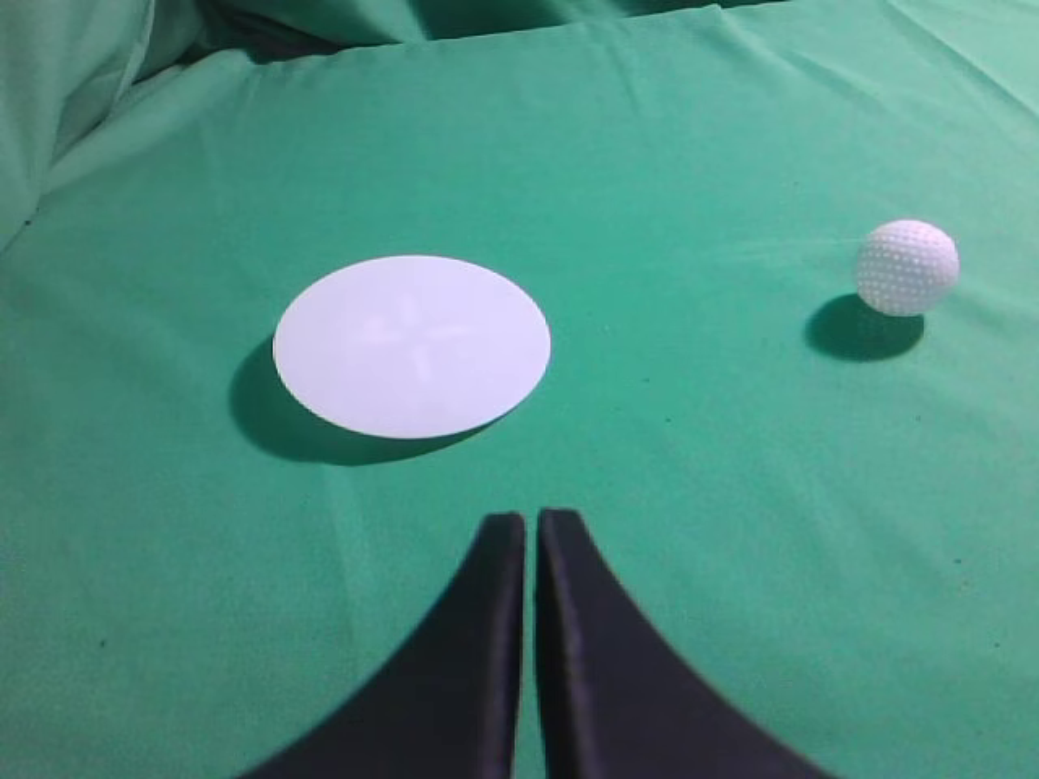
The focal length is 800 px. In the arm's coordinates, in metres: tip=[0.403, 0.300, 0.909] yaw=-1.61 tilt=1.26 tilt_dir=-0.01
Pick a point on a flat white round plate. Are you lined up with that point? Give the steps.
Flat white round plate: at (411, 346)
Where the gripper would land if lowered vertically: below the image
Gap right in the image ≈ -0.059 m
Gap up in the image ≈ 0.197 m
Image right, in the arm's axes = (cos(yaw), sin(yaw)) = (cos(-1.61), sin(-1.61)) = (-0.039, -0.999)
Image up, in the arm's axes = (-sin(yaw), cos(yaw)) = (0.999, -0.039)
Move = gap right × image right + gap up × image up = -0.059 × (-0.039, -0.999) + 0.197 × (0.999, -0.039) = (0.199, 0.051) m
New position = tip + move = (0.403, 0.300) + (0.199, 0.051) = (0.602, 0.351) m
Distance to move = √(0.199² + 0.051²) = 0.205 m
Lined up (within 0.02 m)? 0.205 ≥ 0.02, so no
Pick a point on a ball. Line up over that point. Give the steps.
Ball: at (905, 265)
Where the gripper would land if lowered vertically: below the image
Gap right in the image ≈ 0.142 m
Gap up in the image ≈ 0.199 m
Image right, in the arm's axes = (cos(yaw), sin(yaw)) = (cos(-1.61), sin(-1.61)) = (-0.039, -0.999)
Image up, in the arm's axes = (-sin(yaw), cos(yaw)) = (0.999, -0.039)
Move = gap right × image right + gap up × image up = 0.142 × (-0.039, -0.999) + 0.199 × (0.999, -0.039) = (0.193, -0.150) m
New position = tip + move = (0.403, 0.300) + (0.193, -0.150) = (0.596, 0.150) m
Distance to move = √(0.193² + (-0.150)²) = 0.244 m
Lined up already (within 0.02 m)? 0.244 ≥ 0.02, so no
